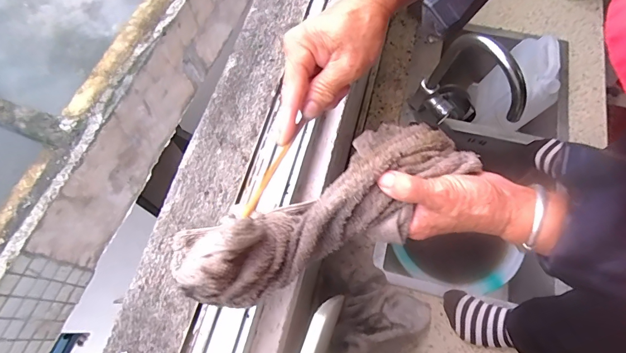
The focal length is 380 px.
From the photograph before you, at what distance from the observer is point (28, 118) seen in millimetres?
2119

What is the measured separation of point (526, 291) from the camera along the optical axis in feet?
2.84

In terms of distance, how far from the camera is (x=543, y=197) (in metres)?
0.30

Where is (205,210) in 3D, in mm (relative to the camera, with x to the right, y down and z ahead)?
(-134, 42, 475)

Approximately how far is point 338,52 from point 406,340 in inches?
23.27

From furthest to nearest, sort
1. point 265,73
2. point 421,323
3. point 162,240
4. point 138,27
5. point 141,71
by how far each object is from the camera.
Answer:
1. point 138,27
2. point 141,71
3. point 421,323
4. point 265,73
5. point 162,240

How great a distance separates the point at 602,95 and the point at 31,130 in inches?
101.95

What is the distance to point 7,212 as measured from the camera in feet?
6.24

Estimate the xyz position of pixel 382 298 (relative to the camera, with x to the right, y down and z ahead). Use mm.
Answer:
(132, 232, 729)

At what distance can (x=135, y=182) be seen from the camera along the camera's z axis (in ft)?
8.29

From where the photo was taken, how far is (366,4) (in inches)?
11.22

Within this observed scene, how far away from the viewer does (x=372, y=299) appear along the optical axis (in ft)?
2.41

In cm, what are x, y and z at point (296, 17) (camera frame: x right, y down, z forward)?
(-2.6, -24.7, 59.5)

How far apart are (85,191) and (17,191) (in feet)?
1.03

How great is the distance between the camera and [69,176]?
193.7 cm

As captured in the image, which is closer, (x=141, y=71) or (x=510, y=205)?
(x=510, y=205)

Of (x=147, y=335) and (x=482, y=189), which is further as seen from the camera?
(x=147, y=335)

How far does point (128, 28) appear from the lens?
254.6 centimetres

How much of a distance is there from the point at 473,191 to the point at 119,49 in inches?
99.60

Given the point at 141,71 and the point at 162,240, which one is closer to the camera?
the point at 162,240

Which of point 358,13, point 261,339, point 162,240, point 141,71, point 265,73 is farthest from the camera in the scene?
point 141,71

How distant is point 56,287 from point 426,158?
235.2 centimetres

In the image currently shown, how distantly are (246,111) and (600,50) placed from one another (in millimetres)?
1014
